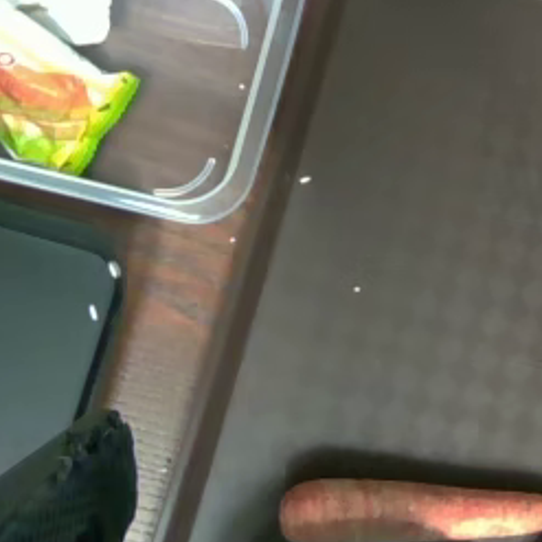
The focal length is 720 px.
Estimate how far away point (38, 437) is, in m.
0.301
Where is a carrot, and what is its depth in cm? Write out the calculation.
Pixel: (341, 512)
Edges: (422, 486), (422, 540)
Apparent size = 540 - 486 = 54 px
Physical size ~ 2.3 cm
Depth = focal length * physical size / apparent size = 720 * 2.3 / 54 = 30.7 cm
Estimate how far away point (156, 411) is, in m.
0.312
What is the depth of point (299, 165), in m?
0.335
